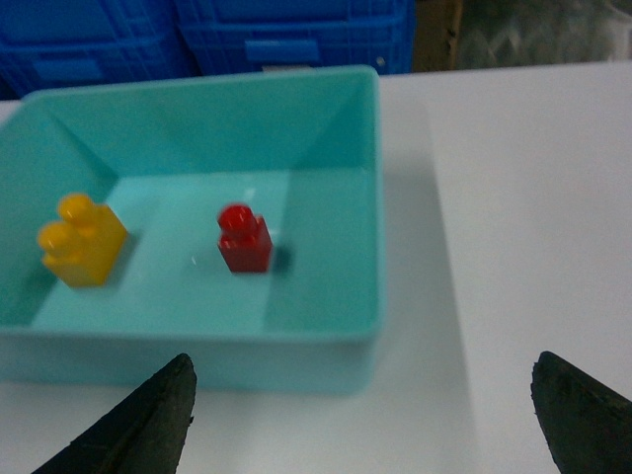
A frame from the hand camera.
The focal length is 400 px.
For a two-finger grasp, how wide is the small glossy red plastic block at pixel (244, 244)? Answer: That'd be about 3.9 cm.
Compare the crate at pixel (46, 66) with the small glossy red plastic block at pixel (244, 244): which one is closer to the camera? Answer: Should be the small glossy red plastic block.
